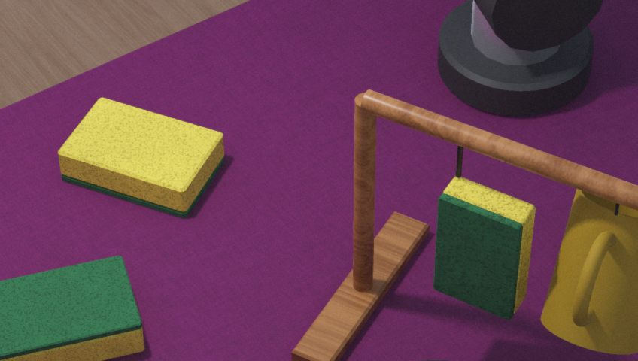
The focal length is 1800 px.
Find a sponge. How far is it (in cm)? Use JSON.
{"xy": [483, 247], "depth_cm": 119.1}
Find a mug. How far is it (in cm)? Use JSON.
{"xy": [596, 278], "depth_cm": 112.6}
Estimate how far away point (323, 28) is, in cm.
155.0
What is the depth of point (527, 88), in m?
1.444
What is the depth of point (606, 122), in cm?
146.3
